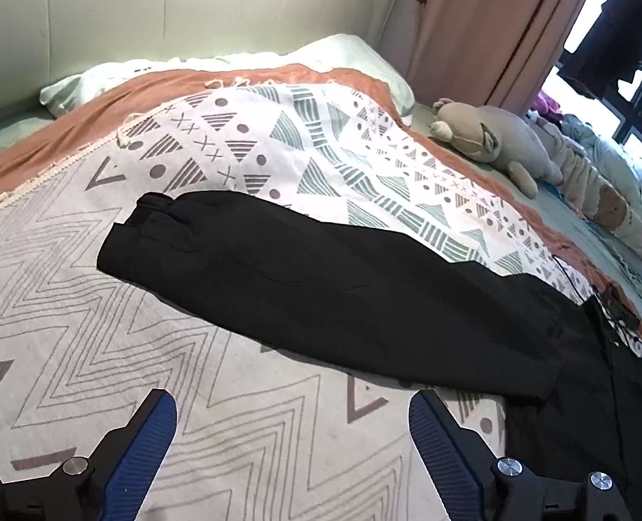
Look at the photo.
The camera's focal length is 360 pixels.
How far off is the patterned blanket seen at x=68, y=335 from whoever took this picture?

0.197m from the camera.

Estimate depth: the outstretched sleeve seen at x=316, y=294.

Its depth is about 0.306m.

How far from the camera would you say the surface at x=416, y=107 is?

Its depth is about 1.263m.

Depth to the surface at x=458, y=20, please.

The depth is 1.163m.

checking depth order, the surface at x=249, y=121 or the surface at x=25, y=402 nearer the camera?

The surface at x=25, y=402 is in front.

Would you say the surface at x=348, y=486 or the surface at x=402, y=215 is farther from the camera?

The surface at x=402, y=215, it's more distant.

